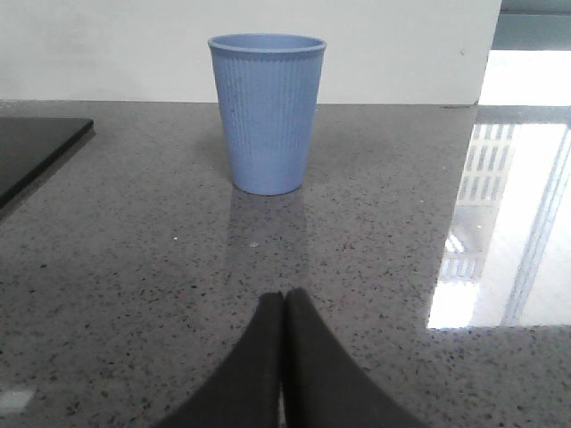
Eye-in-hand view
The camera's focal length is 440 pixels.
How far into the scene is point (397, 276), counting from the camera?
approx. 248 mm

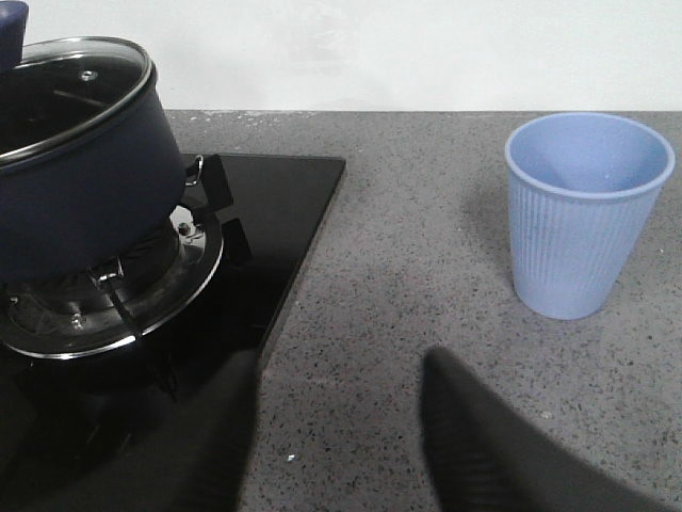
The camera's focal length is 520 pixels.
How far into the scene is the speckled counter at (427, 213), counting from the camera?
approx. 428 mm

